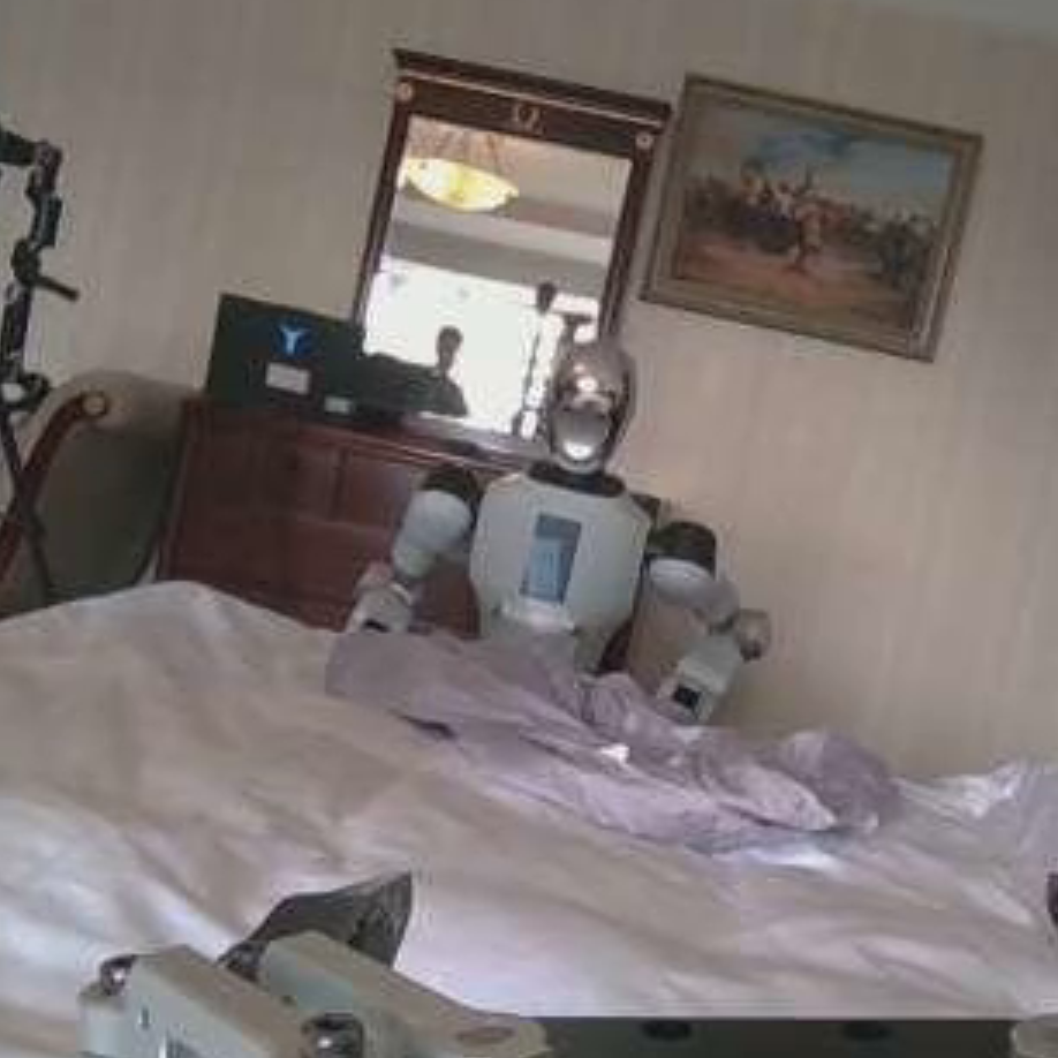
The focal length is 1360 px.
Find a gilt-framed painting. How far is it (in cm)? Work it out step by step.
Location: (810, 216)
Endpoints: (665, 187), (956, 249)
Span in the image = sqrt((956 - 665)^2 + (249 - 187)^2) = 298 px
True span ≈ 79.4 cm
Distance from the camera = focal length * true span / span in the image = 1360 * 79.4 / 298 = 362.4 cm
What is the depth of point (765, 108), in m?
3.60
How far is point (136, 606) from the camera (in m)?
1.58
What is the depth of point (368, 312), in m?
3.65
